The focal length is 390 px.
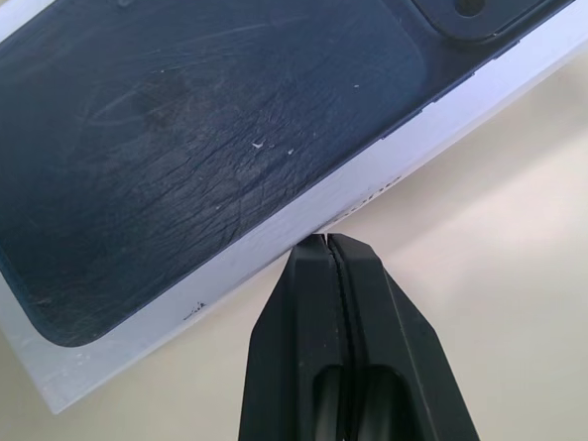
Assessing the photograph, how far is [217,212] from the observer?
9.4cm

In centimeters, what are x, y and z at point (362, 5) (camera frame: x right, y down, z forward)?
(1.7, -5.2, 9.4)

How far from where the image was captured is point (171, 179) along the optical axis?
9.7 cm

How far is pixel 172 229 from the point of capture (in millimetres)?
95

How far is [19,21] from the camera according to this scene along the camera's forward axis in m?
0.11

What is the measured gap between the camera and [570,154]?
13.4 cm

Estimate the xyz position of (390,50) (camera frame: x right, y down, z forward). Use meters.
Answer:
(0.023, -0.041, 0.093)

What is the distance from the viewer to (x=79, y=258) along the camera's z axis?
0.317ft

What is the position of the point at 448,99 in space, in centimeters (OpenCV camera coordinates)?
(3.5, -2.8, 8.9)

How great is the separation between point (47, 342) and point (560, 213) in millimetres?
160

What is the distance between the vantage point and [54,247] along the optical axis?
9.8 cm

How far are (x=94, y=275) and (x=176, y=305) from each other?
22 millimetres

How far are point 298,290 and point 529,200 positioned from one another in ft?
0.34

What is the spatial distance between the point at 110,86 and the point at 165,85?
15 mm

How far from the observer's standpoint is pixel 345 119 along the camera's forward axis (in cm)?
9.3

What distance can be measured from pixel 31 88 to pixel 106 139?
0.091ft

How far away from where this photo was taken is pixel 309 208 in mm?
92

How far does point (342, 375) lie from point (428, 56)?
0.07 m
